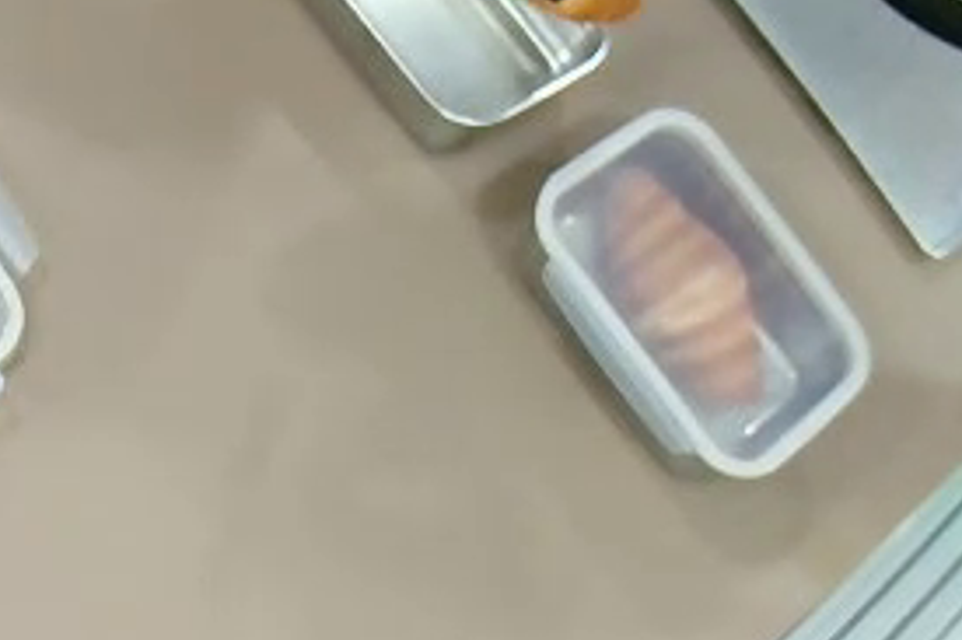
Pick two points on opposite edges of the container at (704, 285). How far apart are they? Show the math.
True size: about 19.5 cm
Edge pixels: (582, 151), (802, 445)
Size in pixels = sqrt((802 - 582)^2 + (445 - 151)^2) = 367 px
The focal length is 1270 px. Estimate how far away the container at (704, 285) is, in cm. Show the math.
Distance from the camera = focal length * true size / size in pixels = 1270 * 19.5 / 367 = 67.5 cm
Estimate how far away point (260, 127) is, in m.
0.68
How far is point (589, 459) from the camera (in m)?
0.67
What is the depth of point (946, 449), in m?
0.72
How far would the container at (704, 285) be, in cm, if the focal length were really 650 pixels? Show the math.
Distance from the camera = focal length * true size / size in pixels = 650 * 19.5 / 367 = 34.5 cm
